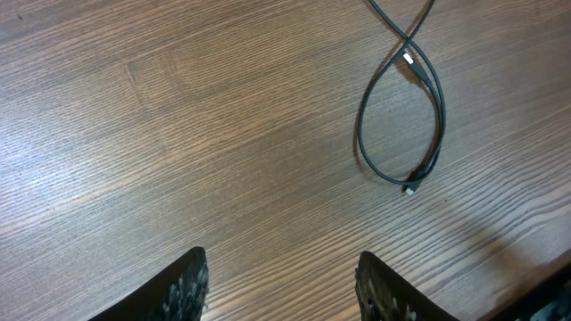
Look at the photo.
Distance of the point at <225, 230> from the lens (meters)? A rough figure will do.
~0.28 meters
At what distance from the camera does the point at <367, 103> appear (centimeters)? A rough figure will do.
~31 centimeters
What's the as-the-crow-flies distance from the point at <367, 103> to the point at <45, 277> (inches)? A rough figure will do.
~13 inches
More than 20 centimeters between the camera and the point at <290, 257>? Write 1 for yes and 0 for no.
1
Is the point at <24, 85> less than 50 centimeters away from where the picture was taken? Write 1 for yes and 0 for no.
1
